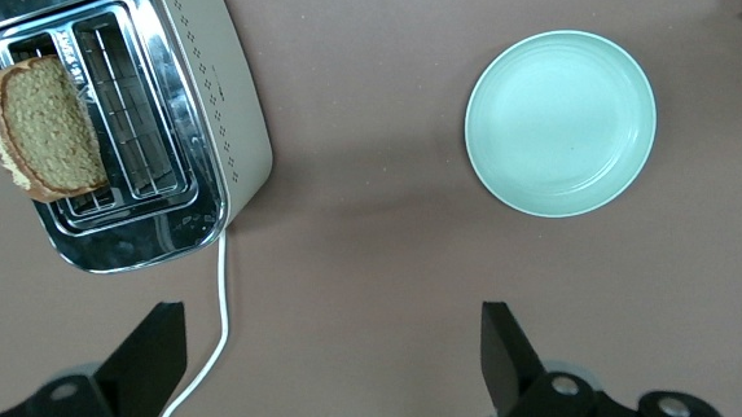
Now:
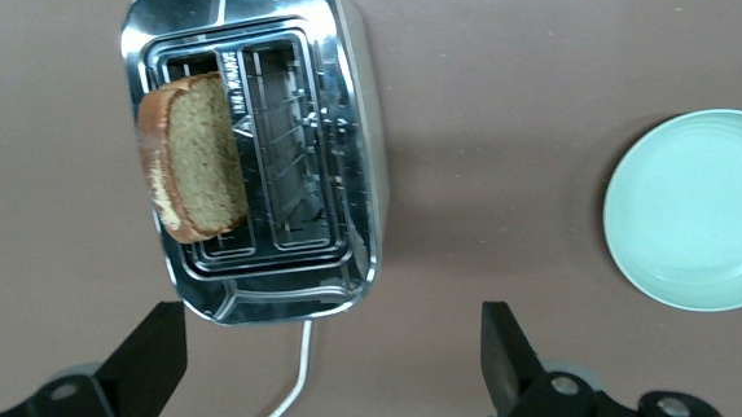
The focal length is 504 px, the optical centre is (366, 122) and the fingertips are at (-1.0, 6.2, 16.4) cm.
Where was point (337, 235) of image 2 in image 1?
[185, 179]
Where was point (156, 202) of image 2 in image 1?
[4, 167]
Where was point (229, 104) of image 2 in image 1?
[71, 77]
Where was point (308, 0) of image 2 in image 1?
out of view
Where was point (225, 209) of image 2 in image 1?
[87, 170]
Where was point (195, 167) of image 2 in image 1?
[43, 135]
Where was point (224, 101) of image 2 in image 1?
[68, 75]
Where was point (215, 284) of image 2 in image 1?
[87, 238]
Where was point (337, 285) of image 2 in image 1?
[193, 224]
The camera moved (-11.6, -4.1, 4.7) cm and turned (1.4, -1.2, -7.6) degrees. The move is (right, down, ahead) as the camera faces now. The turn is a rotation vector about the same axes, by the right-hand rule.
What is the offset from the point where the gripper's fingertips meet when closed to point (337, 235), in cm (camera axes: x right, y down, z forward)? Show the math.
In image 1: (185, 179)
Lens distortion: small
Corrected for the turn = (185, 179) rotated by (-1.4, 1.2, 7.6) degrees = (190, 167)
Parallax in x = 190 − 337 = -147 px
Pixels from centre = 190 − 366 = -176 px
Depth = (focal length × move right − pixels from centre × move ahead) ÷ parallax = (504 × (-11.6) − (-176) × 4.7) ÷ (-147) = (-5846.4 − (-827.2)) ÷ (-147) = -5019.2 ÷ (-147) = 34.1 cm
Right of the camera = (x − centre x) × depth ÷ focal length = (337 − 366) × 34.1 ÷ 504 = -2.0 cm
Down from the camera = (y − centre y) × depth ÷ focal length = (235 − 122) × 34.1 ÷ 504 = 7.6 cm
Offset = (right, down, depth) − fingertips = (-2.0, 7.6, 34.1) − (-1.0, 6.2, 16.4) = (-1.0, 1.4, 17.7) cm
Between the fingers? no
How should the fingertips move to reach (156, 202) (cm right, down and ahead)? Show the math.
In image 1: (4, 167)
Lens distortion: small
Corrected for the turn = (4, 167) rotated by (-1.4, 1.2, 7.6) degrees = (16, 132)
Parallax in x = 16 − 156 = -140 px
Pixels from centre = 16 − 366 = -350 px
Depth = (focal length × move right − pixels from centre × move ahead) ÷ parallax = (504 × (-11.6) − (-350) × 4.7) ÷ (-140) = (-5846.4 − (-1645)) ÷ (-140) = -4201.4 ÷ (-140) = 30.0 cm
Right of the camera ≈ -12.7 cm
Down from the camera ≈ 4.8 cm
Offset = (right, down, depth) − fingertips = (-12.7, 4.8, 30.0) − (-1.0, 6.2, 16.4) = (-11.7, -1.4, 13.6) cm
Between the fingers? no
